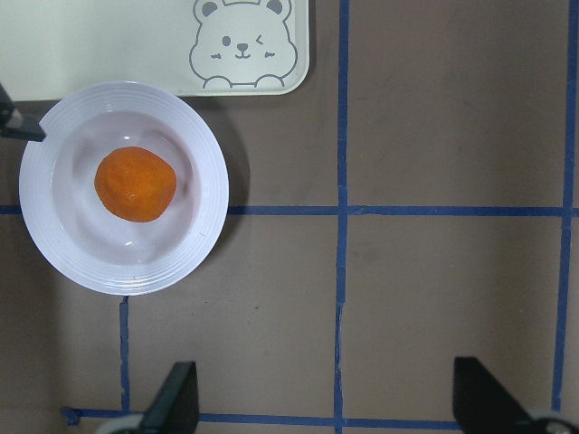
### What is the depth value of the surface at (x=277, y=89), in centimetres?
Approximately 45 centimetres

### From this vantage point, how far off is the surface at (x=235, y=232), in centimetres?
Approximately 46 centimetres

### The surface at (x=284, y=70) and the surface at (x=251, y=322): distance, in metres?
Approximately 0.28 metres

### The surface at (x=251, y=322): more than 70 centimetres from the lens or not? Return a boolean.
False

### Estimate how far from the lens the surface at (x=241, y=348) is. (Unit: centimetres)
Approximately 47 centimetres

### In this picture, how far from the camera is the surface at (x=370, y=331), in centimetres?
Approximately 46 centimetres

